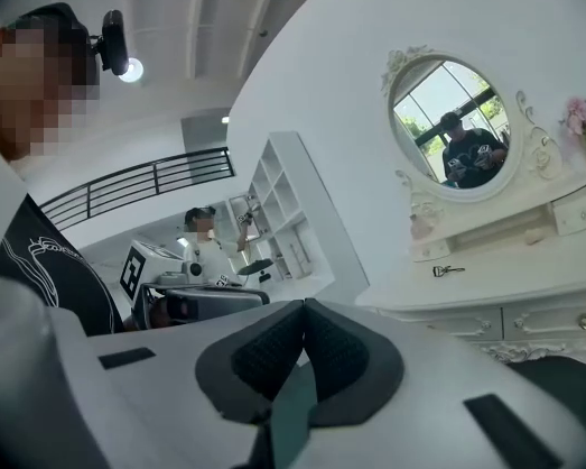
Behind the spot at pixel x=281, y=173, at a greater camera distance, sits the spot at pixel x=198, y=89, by 220 cm.
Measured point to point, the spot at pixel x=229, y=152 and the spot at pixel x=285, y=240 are 297 cm apart.
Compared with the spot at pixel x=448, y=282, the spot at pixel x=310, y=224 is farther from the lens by 71 cm.
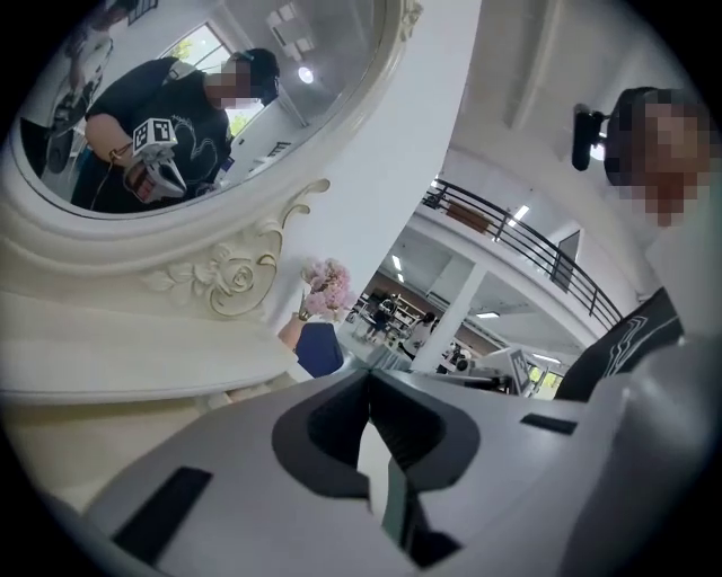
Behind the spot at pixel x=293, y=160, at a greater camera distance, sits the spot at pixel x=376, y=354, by 242 cm.
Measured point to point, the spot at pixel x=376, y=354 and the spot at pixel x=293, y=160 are 274 cm apart.
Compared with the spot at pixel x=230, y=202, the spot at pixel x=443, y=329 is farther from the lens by 231 cm.
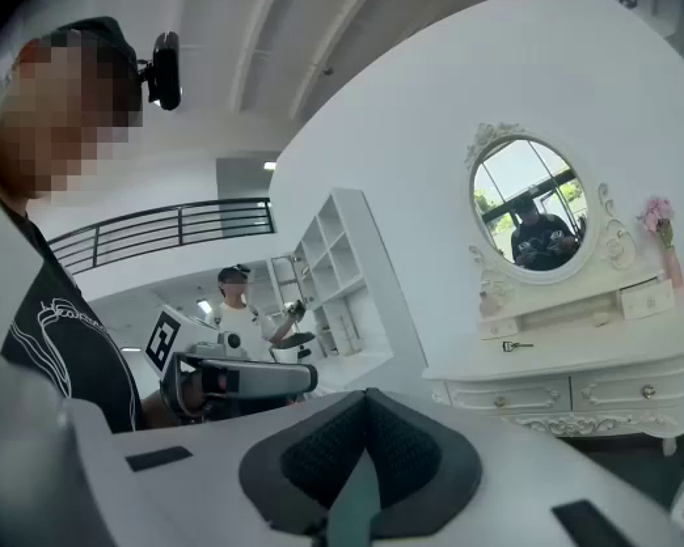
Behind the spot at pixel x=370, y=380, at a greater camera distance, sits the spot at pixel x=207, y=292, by 263 cm.
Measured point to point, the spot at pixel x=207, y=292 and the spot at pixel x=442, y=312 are 413 cm apart.
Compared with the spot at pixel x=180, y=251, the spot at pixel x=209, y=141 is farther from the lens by 89 cm.
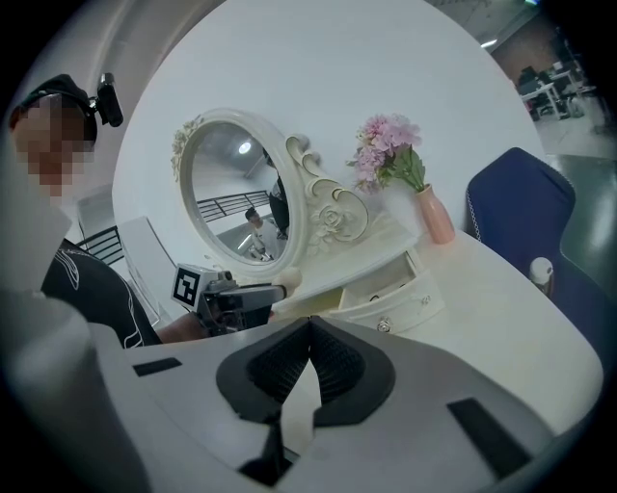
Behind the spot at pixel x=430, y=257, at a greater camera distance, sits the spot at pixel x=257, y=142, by 9 cm.
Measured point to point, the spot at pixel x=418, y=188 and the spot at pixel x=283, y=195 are 35 cm apart.
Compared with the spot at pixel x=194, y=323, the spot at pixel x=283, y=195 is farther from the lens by 23 cm.
